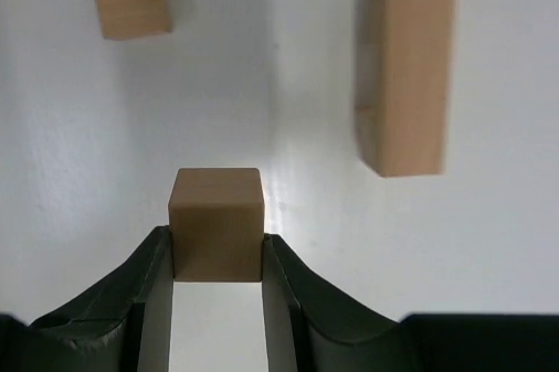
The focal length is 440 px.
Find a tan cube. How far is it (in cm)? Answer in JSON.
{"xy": [214, 209], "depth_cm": 13.4}
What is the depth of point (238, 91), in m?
0.24
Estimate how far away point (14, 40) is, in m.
0.23
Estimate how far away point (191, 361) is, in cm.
29.1
